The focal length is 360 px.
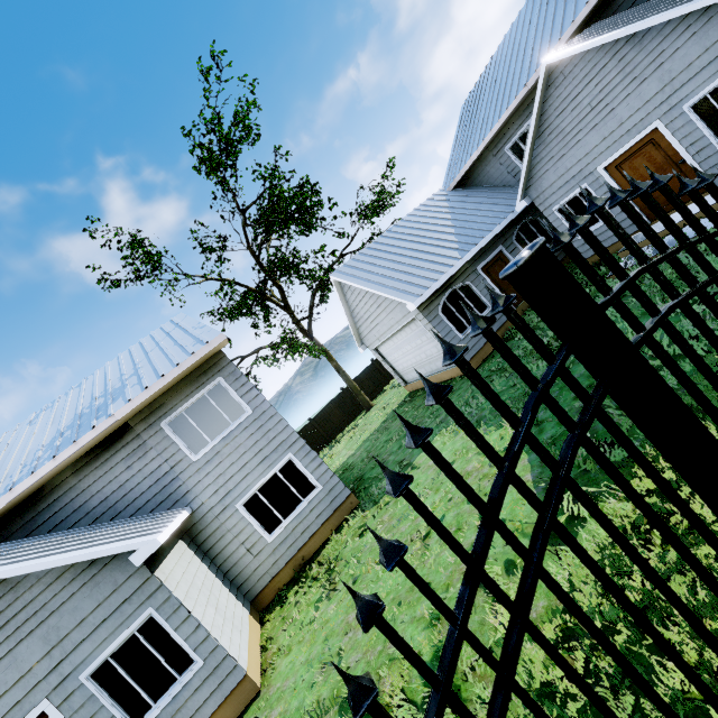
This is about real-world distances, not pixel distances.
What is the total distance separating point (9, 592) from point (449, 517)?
7563mm

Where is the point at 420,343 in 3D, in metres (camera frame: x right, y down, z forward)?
(2.50, -0.62, 14.70)

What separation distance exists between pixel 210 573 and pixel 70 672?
2990 mm

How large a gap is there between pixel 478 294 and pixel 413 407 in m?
5.35

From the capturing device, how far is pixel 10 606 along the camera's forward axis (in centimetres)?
591

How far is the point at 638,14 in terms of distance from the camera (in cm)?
877

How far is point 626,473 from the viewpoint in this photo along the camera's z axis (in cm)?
464

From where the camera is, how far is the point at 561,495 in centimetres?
163

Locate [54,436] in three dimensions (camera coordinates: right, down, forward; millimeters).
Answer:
(-8239, 2109, 9711)

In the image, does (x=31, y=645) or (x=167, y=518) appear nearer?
(x=31, y=645)

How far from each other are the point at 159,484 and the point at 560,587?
33.5ft

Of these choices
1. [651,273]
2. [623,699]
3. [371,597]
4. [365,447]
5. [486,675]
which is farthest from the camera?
[365,447]

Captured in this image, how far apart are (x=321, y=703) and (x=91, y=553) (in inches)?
175

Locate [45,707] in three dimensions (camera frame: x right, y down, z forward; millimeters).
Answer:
(-5012, 5568, 5738)

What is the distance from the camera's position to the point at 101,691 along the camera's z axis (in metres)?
5.99

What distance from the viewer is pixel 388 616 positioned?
566 centimetres

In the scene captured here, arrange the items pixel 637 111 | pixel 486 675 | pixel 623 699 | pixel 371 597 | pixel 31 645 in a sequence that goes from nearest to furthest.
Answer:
1. pixel 371 597
2. pixel 623 699
3. pixel 486 675
4. pixel 31 645
5. pixel 637 111

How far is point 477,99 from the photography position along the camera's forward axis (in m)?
17.8

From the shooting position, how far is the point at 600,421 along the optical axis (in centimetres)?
182

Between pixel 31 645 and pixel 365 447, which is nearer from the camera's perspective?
pixel 31 645

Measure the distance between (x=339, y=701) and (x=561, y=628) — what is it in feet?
10.4

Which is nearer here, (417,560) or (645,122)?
(417,560)

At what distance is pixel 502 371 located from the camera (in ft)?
35.7
